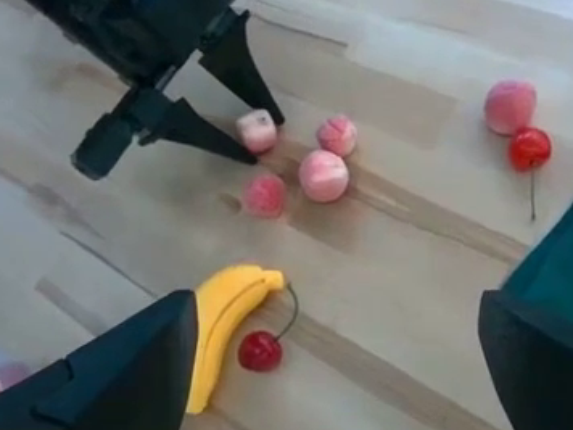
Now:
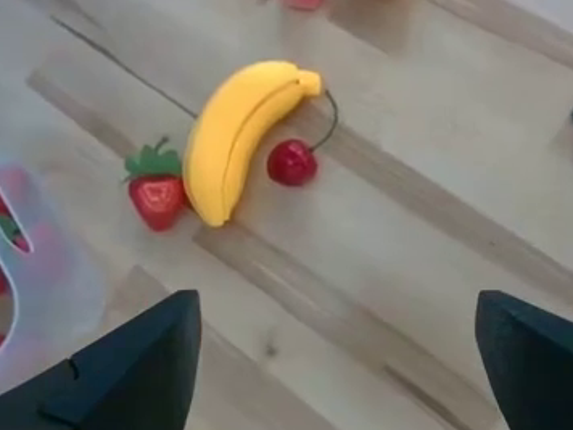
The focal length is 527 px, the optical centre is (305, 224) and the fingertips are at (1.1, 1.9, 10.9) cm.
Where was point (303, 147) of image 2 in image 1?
[270, 336]
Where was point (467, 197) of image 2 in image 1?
[415, 373]
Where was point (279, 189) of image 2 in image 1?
[249, 375]
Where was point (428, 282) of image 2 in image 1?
out of view
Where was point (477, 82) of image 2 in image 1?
[415, 271]
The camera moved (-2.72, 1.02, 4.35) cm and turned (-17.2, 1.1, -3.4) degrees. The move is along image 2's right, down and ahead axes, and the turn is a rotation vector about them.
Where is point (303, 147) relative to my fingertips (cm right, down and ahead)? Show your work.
Same point in image 1: (270, 336)
Lens distortion: small
Without the rotation = (270, 336) rotated by (17.2, -1.1, 3.4) degrees = (259, 174)
Parallax in x = 259 - 303 = -44 px
Pixels from centre = 259 - 305 = -46 px
Depth = (focal length · move right - pixels from centre · move ahead) / parallax = (527 · (-2.72) - (-46) · 4.35) / (-44) = (-1433.44 - (-200.1)) / (-44) = -1233.34 / (-44) = 28.0 cm
Right of the camera = (x - centre x) · depth / focal length = (303 - 305) · 28.0 / 527 = -0.1 cm
Down from the camera = (y - centre y) · depth / focal length = (147 - 224) · 28.0 / 527 = -4.1 cm
Offset = (right, down, depth) - fingertips = (-0.1, -4.1, 28.0) - (1.1, 1.9, 10.9) = (-1.2, -6.0, 17.1) cm
Between the fingers? no
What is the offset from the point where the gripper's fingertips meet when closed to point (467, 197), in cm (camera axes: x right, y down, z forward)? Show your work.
Same point in image 1: (415, 373)
Lens distortion: small
Without the rotation = (415, 373) rotated by (17.2, -1.1, 3.4) degrees = (396, 216)
Parallax in x = 396 - 467 = -71 px
Pixels from centre = 396 - 305 = 91 px
Depth = (focal length · move right - pixels from centre · move ahead) / parallax = (527 · (-2.72) - 91 · 4.35) / (-71) = (-1433.44 - 395.85) / (-71) = -1829.29 / (-71) = 25.8 cm
Right of the camera = (x - centre x) · depth / focal length = (467 - 305) · 25.8 / 527 = 7.9 cm
Down from the camera = (y - centre y) · depth / focal length = (197 - 224) · 25.8 / 527 = -1.3 cm
Offset = (right, down, depth) - fingertips = (7.9, -1.3, 25.8) - (1.1, 1.9, 10.9) = (6.8, -3.2, 14.9) cm
Between the fingers? no
